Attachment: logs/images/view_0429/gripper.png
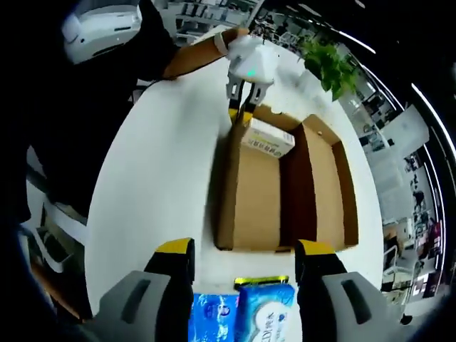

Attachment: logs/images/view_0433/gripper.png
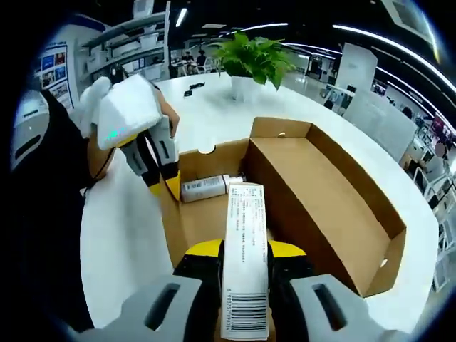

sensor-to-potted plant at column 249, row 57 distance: 19 inches
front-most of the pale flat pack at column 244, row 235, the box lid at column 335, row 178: the pale flat pack
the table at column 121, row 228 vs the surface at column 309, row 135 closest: the table at column 121, row 228
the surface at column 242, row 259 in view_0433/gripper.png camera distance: 3 inches
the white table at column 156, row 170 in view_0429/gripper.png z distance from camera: 10 inches
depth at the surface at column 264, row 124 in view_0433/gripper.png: 10 inches
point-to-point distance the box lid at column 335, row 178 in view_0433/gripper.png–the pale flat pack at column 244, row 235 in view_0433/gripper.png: 8 inches
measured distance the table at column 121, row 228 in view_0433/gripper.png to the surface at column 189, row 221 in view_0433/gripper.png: 6 inches
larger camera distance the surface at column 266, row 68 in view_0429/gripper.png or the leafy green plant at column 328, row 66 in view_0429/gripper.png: the leafy green plant at column 328, row 66 in view_0429/gripper.png
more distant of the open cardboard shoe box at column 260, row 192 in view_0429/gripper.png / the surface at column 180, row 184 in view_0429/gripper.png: the open cardboard shoe box at column 260, row 192 in view_0429/gripper.png
